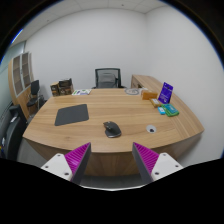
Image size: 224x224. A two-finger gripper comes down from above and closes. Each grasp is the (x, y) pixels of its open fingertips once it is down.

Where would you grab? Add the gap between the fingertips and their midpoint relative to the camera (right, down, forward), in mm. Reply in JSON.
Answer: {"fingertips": [[104, 129], [119, 125]], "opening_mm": 89, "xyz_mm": [-1, 92, 494]}

